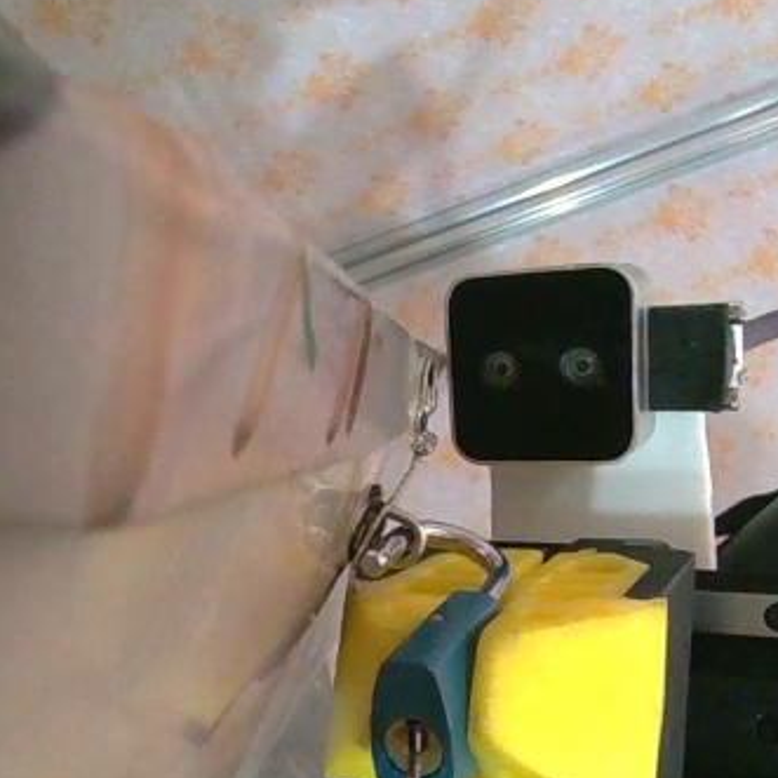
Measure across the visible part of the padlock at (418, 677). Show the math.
Actual size ≈ 1.2 cm
Edge pixels: (380, 670), (472, 687)
Size in the image = sqrt((472 - 380)^2 + (687 - 670)^2) = 94 px
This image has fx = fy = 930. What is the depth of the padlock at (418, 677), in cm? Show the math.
Distance from the camera = focal length * actual size / size in the image = 930 * 1.2 / 94 = 11.9 cm
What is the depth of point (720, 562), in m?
0.265
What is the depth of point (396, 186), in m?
0.793
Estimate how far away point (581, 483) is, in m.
0.215
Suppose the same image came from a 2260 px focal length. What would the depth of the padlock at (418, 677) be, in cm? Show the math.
Distance from the camera = focal length * actual size / size in the image = 2260 * 1.2 / 94 = 28.9 cm
